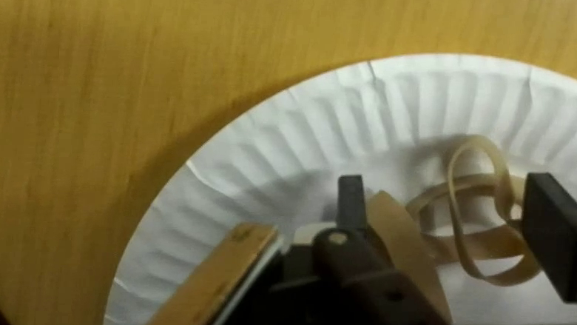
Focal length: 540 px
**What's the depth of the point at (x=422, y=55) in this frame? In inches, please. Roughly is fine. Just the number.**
6

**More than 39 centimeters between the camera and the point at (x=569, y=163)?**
no

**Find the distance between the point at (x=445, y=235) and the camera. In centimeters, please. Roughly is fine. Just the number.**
18

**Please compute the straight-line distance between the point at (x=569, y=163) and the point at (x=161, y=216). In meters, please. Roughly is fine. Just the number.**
0.14

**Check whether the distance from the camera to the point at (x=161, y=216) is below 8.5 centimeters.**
no

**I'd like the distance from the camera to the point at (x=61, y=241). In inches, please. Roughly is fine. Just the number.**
8

